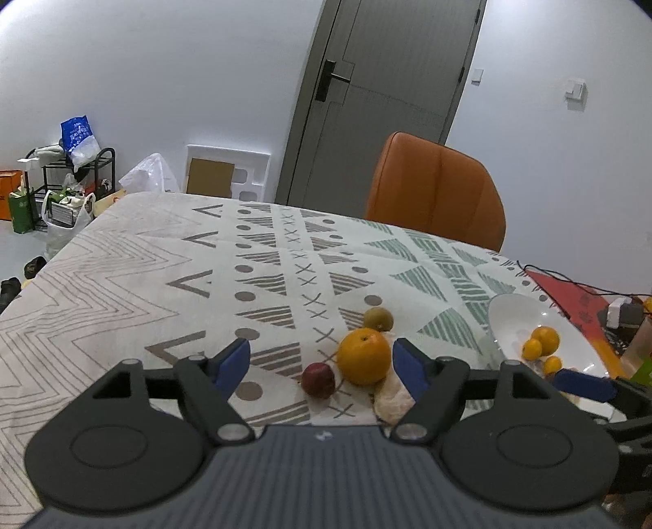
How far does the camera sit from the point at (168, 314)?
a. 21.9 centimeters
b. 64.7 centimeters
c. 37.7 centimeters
a.
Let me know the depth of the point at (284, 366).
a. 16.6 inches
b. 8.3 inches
b.
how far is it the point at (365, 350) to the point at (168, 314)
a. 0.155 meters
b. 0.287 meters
a.
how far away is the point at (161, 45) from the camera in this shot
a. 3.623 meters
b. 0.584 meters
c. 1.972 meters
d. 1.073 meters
d.
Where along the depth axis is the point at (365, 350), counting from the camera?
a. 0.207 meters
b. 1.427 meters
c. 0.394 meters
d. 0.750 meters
a.
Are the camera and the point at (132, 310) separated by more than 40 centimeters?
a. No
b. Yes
a.
